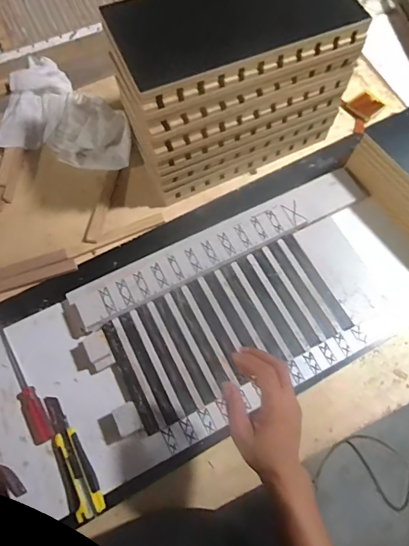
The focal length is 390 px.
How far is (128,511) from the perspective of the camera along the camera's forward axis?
560mm

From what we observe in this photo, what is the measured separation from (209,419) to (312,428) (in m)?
0.163

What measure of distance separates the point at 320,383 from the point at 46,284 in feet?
1.618

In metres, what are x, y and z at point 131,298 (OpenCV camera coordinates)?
(-0.116, 0.040, 0.617)

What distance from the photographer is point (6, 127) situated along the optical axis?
2.580 feet

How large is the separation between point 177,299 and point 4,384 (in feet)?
0.970

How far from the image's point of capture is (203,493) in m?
0.577

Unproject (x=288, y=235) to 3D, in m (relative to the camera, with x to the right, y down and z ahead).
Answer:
(0.147, -0.066, 0.685)

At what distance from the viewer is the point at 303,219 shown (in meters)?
0.681

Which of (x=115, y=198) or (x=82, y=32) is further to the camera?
(x=82, y=32)

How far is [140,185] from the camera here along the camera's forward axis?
2.483 ft

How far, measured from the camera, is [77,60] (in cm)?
84.9

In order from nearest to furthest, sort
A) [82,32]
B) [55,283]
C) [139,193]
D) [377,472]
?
[55,283], [139,193], [82,32], [377,472]

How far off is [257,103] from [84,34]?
0.473 m

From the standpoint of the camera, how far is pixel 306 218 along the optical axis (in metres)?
0.685

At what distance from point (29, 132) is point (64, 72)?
0.543ft

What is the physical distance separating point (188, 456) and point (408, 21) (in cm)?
104.8

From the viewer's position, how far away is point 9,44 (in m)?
0.846

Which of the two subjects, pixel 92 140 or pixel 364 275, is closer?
pixel 364 275

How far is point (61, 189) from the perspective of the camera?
74.8 cm

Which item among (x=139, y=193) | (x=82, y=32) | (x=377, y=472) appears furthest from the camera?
(x=377, y=472)

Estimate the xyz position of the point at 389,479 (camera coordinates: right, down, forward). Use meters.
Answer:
(0.618, 0.689, 1.300)

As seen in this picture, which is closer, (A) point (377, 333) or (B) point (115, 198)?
(A) point (377, 333)
